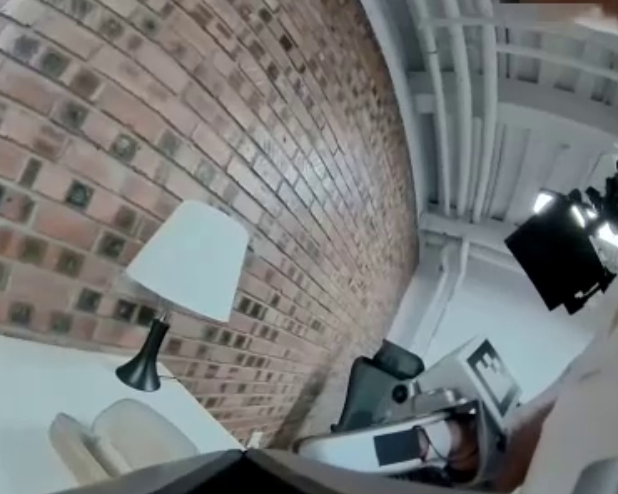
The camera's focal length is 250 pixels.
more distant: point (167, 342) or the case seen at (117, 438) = Point (167, 342).
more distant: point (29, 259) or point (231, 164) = Point (231, 164).
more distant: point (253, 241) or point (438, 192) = Point (438, 192).
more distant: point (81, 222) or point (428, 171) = Point (428, 171).
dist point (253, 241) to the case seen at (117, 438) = 60 centimeters.
